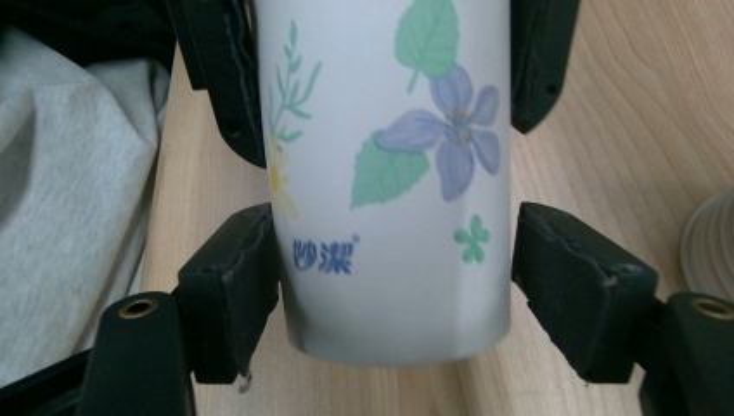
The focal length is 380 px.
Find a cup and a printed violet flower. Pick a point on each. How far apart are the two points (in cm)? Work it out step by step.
Cup: pixel (386, 71), depth: about 6.0 cm
Printed violet flower: pixel (464, 136), depth: about 6.5 cm
Offset in the image plane: about 1.7 cm
Depth offset = 6.5 - 6.0 = 0.5 cm
Distance = sqrt(offset in the image plane^2 + depth offset^2) = sqrt(1.7^2 + 0.5^2) = 1.8 cm
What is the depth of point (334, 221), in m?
0.065
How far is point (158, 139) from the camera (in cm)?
22.6
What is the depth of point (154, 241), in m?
0.183
